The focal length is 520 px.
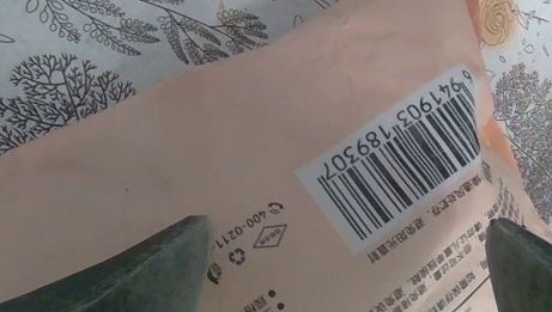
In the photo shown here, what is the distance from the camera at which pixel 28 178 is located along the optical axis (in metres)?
0.15

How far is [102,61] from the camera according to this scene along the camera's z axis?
0.571ft

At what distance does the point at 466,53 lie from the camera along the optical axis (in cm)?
17.8

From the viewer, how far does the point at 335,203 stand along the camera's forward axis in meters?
0.16

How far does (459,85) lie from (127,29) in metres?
0.11

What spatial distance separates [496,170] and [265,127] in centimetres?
8.6

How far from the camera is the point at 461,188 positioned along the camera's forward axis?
165mm

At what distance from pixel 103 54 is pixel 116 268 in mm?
89

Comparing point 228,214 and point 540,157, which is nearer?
point 228,214

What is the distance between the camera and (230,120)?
15.7cm

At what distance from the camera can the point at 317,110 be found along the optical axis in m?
0.16

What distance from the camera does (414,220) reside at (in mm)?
160

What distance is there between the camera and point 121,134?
156mm

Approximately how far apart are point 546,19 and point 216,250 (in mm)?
227

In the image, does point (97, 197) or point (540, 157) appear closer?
point (97, 197)

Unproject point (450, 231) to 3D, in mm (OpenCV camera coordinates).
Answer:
(57, 25, 162)

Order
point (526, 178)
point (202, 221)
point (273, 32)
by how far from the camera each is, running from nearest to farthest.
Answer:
point (202, 221), point (273, 32), point (526, 178)

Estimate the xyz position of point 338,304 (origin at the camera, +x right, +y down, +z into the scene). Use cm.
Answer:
(1.9, 4.5, 15.3)

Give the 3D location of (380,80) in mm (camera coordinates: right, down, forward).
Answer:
(34, -25, 165)

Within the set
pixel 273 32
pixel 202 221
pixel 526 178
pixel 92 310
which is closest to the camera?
pixel 92 310

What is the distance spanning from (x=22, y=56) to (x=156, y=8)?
0.04 metres

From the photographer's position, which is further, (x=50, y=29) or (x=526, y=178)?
(x=526, y=178)

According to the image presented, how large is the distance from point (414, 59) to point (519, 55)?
12.6cm
